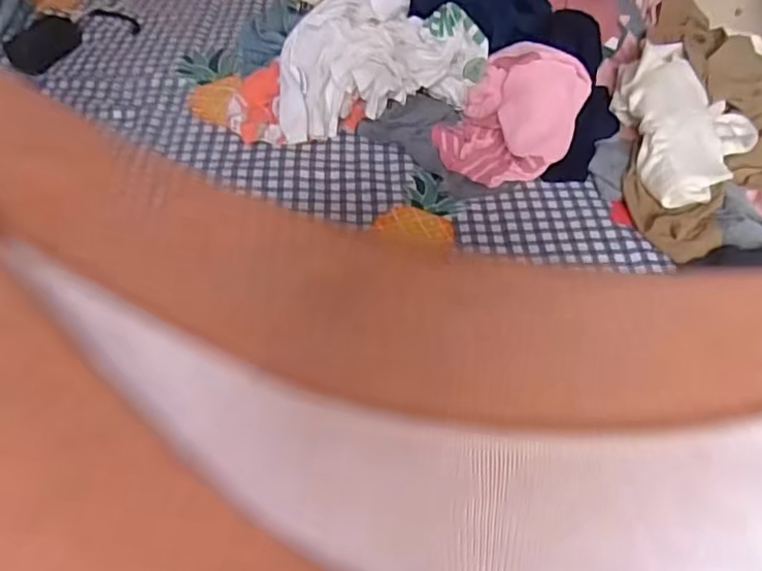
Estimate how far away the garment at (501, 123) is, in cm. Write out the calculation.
Edge pixels: (568, 54), (469, 180)
Physical span: about 23.8 cm
Apparent span = sqrt((568 - 469)^2 + (180 - 54)^2) = 160 px
Focal length: about 590 px
Depth = focal length * physical span / apparent span = 590 * 23.8 / 160 = 87.8 cm
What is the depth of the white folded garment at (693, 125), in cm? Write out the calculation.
Edge pixels: (624, 65), (727, 181)
Physical span: about 23.1 cm
Apparent span = sqrt((727 - 624)^2 + (181 - 65)^2) = 155 px
Depth = focal length * physical span / apparent span = 590 * 23.1 / 155 = 87.9 cm
